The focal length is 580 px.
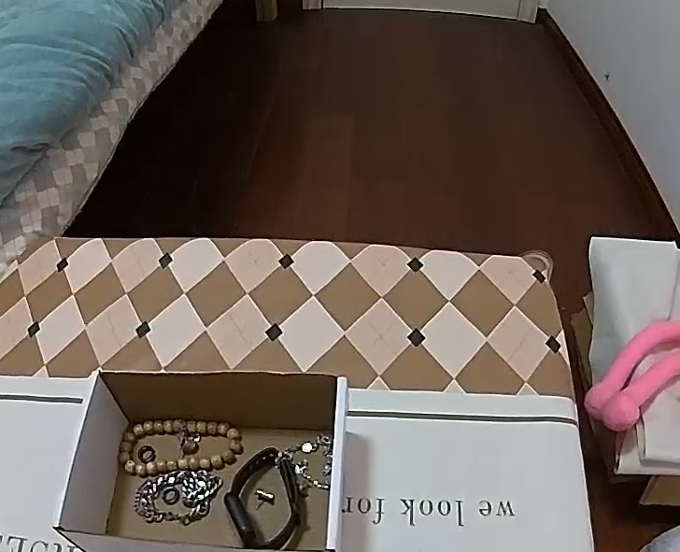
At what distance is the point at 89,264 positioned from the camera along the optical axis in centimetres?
56.0

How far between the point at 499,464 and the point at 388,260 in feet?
0.740

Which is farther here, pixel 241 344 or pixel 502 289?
pixel 502 289

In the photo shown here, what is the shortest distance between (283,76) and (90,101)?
1138 mm

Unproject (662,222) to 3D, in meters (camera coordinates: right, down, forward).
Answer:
(0.756, -0.159, 1.221)

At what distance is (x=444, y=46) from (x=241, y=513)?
194.4 centimetres

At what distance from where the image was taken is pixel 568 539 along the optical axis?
0.357 m

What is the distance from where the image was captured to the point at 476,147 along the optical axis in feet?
4.901

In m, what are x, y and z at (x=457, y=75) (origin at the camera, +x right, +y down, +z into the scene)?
(0.363, -0.671, 1.787)

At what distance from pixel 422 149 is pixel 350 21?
0.941 metres

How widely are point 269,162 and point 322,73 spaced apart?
0.519 m

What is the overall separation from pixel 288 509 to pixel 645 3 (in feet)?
4.964

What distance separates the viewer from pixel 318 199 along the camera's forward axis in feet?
4.382

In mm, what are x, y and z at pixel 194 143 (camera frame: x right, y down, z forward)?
(-395, -373, 1521)

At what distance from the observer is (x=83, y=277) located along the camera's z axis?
1.801ft

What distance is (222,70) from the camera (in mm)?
1831

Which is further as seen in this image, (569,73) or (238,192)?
(569,73)

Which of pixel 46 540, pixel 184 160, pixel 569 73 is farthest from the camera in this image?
pixel 569 73

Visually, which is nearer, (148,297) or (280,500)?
(280,500)

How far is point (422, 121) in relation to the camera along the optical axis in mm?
1575

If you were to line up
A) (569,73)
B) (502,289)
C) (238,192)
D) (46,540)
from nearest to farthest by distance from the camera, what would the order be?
(46,540)
(502,289)
(238,192)
(569,73)

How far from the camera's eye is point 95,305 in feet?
1.710

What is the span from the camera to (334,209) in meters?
1.313
